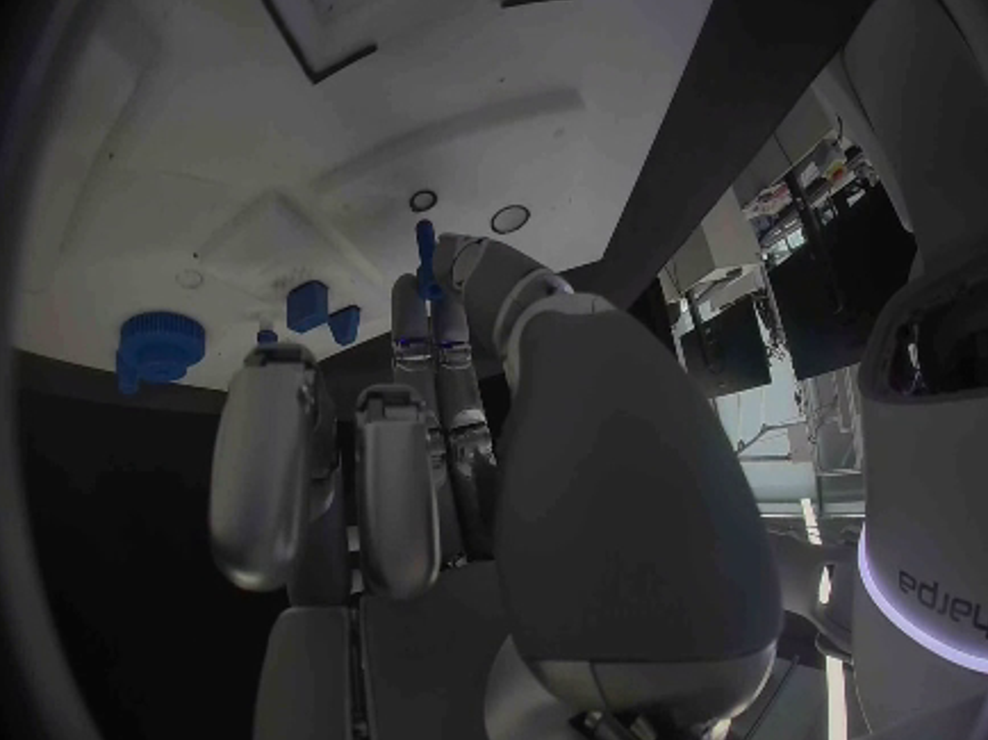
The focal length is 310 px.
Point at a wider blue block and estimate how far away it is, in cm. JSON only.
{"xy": [308, 310], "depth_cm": 14.1}
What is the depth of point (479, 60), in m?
0.079
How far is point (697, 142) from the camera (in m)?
0.144
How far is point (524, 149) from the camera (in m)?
0.117
